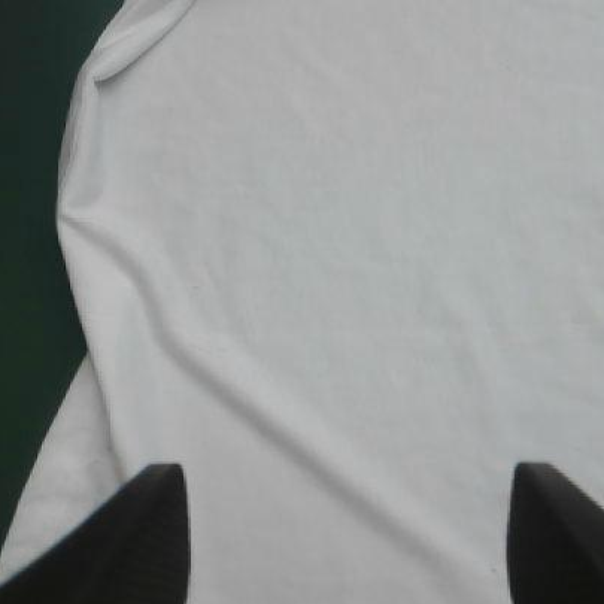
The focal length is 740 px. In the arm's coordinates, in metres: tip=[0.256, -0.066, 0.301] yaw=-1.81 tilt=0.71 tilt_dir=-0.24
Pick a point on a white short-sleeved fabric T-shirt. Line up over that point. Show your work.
White short-sleeved fabric T-shirt: at (398, 249)
Spot straight below the gripper: (354, 563)
Error right in the image ~ 0.027 m
Error up in the image ~ 0.155 m
Image right, in the arm's axes = (cos(yaw), sin(yaw)) = (cos(-1.81), sin(-1.81)) = (-0.237, -0.972)
Image up, in the arm's axes = (-sin(yaw), cos(yaw)) = (0.972, -0.237)
Move = error right * image right + error up * image up = 0.027 * (-0.237, -0.972) + 0.155 * (0.972, -0.237) = (0.144, -0.063) m
Target = tip + move = (0.256, -0.066) + (0.144, -0.063) = (0.400, -0.129) m
Length of the move = sqrt(0.144**2 + (-0.063)**2) = 0.157 m
Lined up before moving (within 0.02 m)? 0.157 >= 0.02, so no
